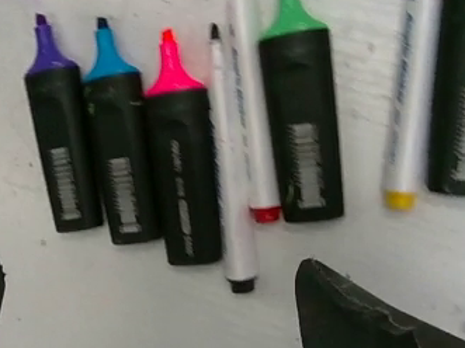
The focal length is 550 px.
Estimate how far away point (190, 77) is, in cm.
22.7
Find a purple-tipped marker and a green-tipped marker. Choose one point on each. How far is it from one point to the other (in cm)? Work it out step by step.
Purple-tipped marker: pixel (52, 76), depth ≈ 24.1 cm
Green-tipped marker: pixel (297, 45), depth ≈ 20.6 cm
Offset across the image ≈ 9.9 cm
Depth offset = 24.1 - 20.6 = 3.5 cm
Total distance = sqrt(offset across the image^2 + depth offset^2) = sqrt(9.9^2 + 3.5^2) = 10.5 cm
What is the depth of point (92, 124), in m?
0.239
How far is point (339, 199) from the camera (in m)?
0.213
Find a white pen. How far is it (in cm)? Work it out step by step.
Location: (405, 157)
Edges: (401, 53), (434, 57)
Size in the image = sqrt((434 - 401)^2 + (57 - 53)^2) = 33 px
Actual size ≈ 1.2 cm
Depth = focal length * actual size / size in the image = 550 * 1.2 / 33 = 20.0 cm
